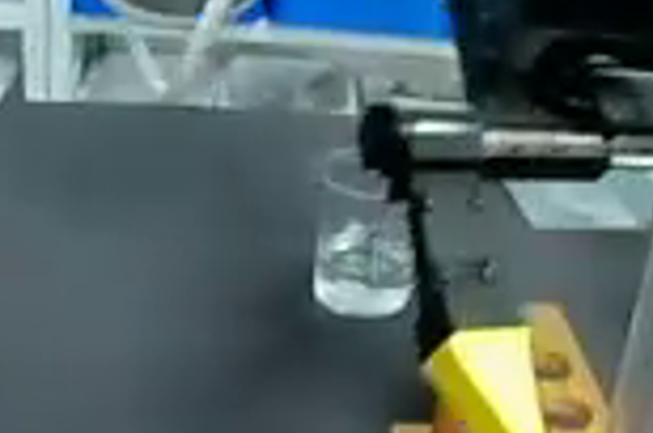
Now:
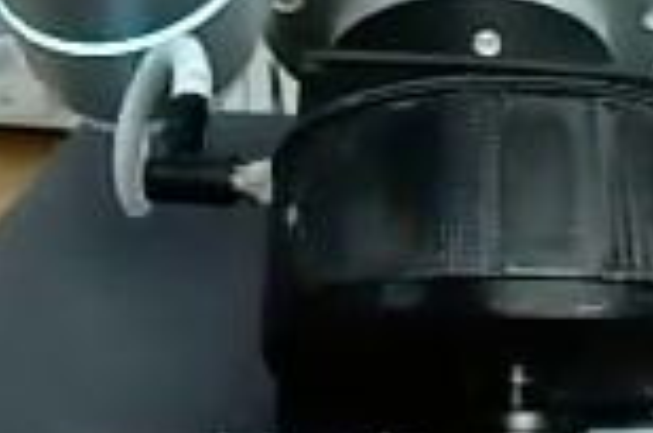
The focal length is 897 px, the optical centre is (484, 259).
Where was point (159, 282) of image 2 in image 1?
[109, 223]
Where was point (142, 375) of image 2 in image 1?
[120, 288]
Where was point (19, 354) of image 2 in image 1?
out of view
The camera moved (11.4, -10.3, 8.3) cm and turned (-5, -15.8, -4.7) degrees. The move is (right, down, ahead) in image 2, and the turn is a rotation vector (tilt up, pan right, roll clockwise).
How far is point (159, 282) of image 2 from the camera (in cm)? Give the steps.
In image 1: (109, 223)
Lens distortion: too large to triangulate
Depth by eye ≈ 52.2 cm
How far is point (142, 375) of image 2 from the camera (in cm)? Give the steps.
In image 1: (120, 288)
Lens distortion: too large to triangulate
Depth by eye ≈ 45.6 cm
